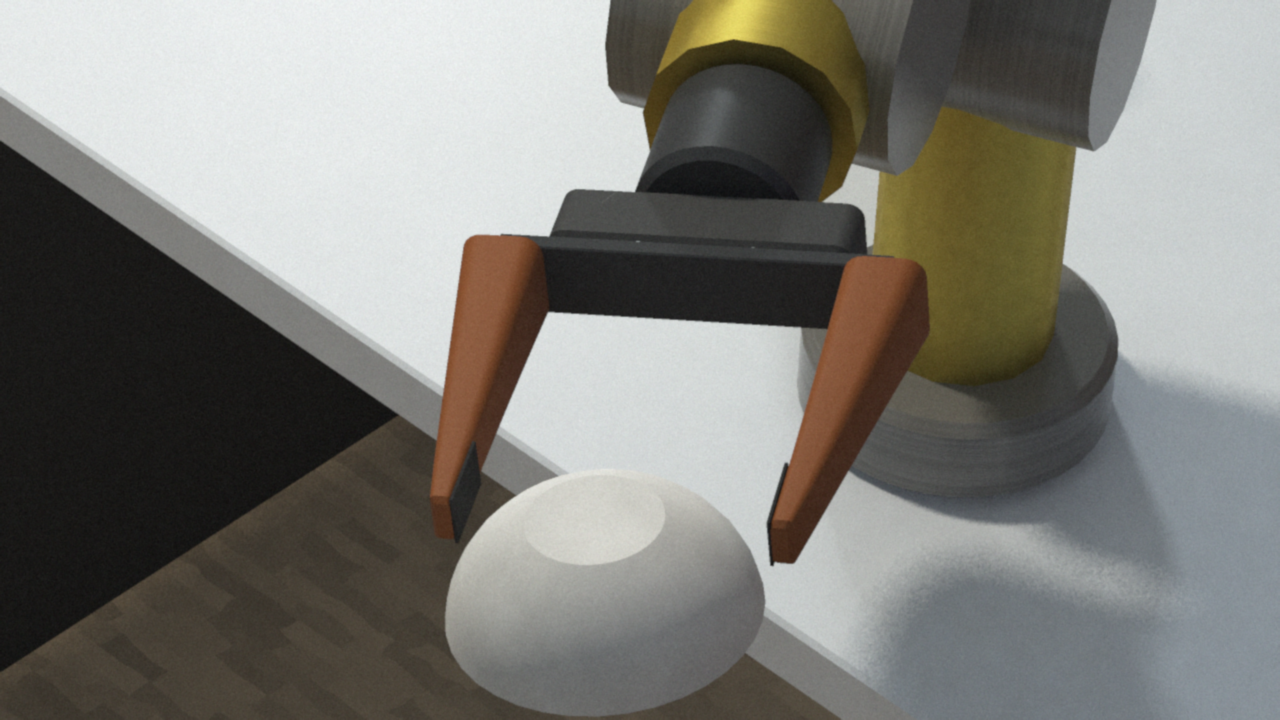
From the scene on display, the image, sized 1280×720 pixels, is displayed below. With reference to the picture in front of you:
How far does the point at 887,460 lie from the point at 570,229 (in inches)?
11.47

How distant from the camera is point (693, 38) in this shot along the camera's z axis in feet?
4.389

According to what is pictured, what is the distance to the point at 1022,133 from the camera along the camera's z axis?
148.3 cm

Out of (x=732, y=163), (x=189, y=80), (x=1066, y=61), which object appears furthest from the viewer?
(x=189, y=80)

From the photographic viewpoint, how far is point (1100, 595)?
1.527 meters

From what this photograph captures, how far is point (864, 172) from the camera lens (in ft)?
5.568

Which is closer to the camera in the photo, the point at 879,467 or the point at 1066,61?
the point at 1066,61

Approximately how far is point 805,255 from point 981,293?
262mm

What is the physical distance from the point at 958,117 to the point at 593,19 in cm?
31.7

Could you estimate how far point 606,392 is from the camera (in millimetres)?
1598

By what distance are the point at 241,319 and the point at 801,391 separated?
982mm

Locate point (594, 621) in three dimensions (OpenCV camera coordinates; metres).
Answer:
(-0.012, 0.068, 1.159)

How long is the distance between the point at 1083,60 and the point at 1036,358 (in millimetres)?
159

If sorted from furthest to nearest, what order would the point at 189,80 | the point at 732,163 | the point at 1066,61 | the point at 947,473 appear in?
the point at 189,80 > the point at 947,473 > the point at 1066,61 > the point at 732,163

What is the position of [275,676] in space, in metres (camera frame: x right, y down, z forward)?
(-0.206, 0.179, 2.522)

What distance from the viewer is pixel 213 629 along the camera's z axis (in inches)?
100.34

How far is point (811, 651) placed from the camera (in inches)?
59.34

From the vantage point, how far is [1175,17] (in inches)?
69.98

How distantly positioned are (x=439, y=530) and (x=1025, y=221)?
363mm

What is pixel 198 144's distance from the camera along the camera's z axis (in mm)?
1698

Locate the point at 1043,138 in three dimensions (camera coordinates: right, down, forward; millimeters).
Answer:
(133, -73, 1477)

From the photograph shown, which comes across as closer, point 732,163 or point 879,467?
point 732,163
